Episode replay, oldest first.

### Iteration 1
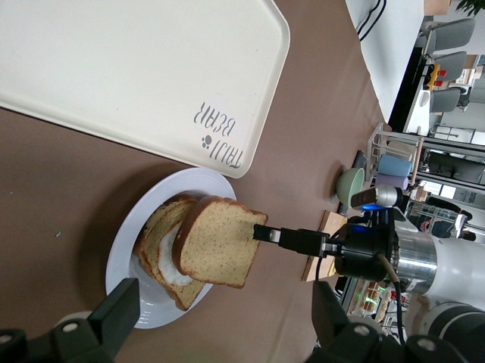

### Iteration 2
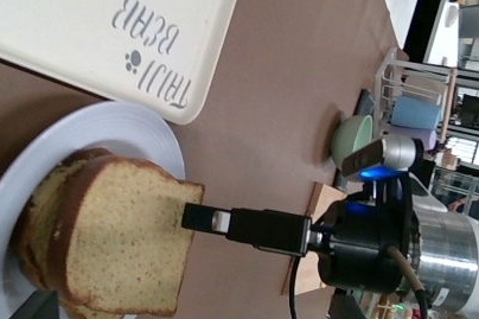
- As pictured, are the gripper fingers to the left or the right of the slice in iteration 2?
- right
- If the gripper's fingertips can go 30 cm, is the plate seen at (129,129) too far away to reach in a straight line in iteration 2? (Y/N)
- N
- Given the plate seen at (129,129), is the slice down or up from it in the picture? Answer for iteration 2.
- down
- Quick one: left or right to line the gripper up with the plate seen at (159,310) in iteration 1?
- left
